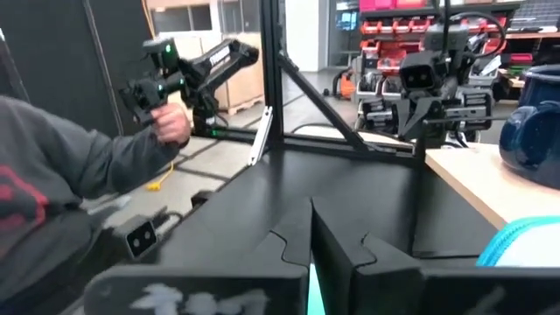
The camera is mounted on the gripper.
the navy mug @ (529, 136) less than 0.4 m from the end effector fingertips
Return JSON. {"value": true}
